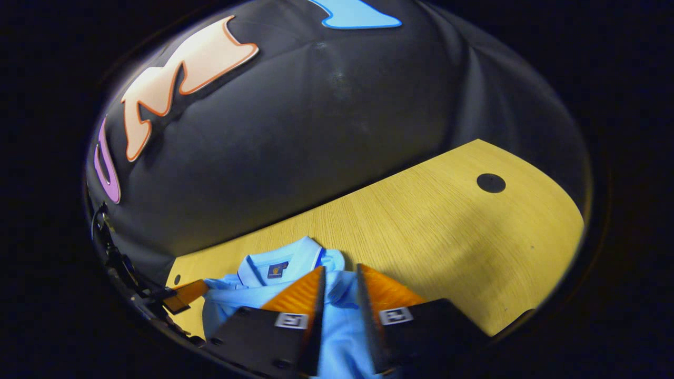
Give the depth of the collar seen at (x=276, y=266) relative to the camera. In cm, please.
The camera is 22.4cm from the collar seen at (x=276, y=266).
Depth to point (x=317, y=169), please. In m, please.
Close to 0.278m.
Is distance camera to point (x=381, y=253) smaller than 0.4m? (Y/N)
Y
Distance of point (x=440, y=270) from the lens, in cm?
Close to 13.8cm.
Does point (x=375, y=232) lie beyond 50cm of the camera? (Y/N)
N
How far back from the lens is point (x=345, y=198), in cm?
Depth: 30.3cm.
